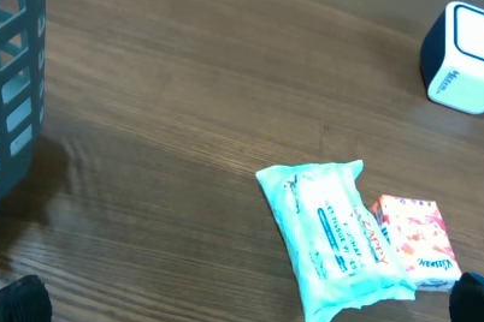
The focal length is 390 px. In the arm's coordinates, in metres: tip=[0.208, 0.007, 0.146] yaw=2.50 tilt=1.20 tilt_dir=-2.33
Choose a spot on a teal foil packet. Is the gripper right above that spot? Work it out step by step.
Teal foil packet: at (349, 270)
Spot straight below the gripper: below the picture
Gap right in the picture ≈ 0.104 m
Gap up in the picture ≈ 0.078 m
Picture right, in the arm's axes = (cos(yaw), sin(yaw)) = (cos(2.50), sin(2.50)) = (-0.801, 0.598)
Picture up, in the arm's axes = (-sin(yaw), cos(yaw)) = (-0.598, -0.801)
Move = gap right × picture right + gap up × picture up = 0.104 × (-0.801, 0.598) + 0.078 × (-0.598, -0.801) = (-0.130, 0.000) m
Target = tip + move = (0.208, 0.007) + (-0.130, 0.000) = (0.078, 0.007) m
Distance to move = √((-0.130)² + 0.000²) = 0.130 m
Lined up (within 0.02 m)? 0.130 ≥ 0.02, so no
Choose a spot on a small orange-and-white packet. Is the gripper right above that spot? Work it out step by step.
Small orange-and-white packet: at (411, 221)
Spot straight below the gripper: below the picture
Gap right in the picture ≈ 0.172 m
Gap up in the picture ≈ 0.134 m
Picture right, in the arm's axes = (cos(yaw), sin(yaw)) = (cos(2.50), sin(2.50)) = (-0.801, 0.598)
Picture up, in the arm's axes = (-sin(yaw), cos(yaw)) = (-0.598, -0.801)
Move = gap right × picture right + gap up × picture up = 0.172 × (-0.801, 0.598) + 0.134 × (-0.598, -0.801) = (-0.218, -0.004) m
Target = tip + move = (0.208, 0.007) + (-0.218, -0.004) = (-0.010, 0.003) m
Distance to move = √((-0.218)² + (-0.004)²) = 0.218 m
Lined up (within 0.02 m)? 0.218 ≥ 0.02, so no
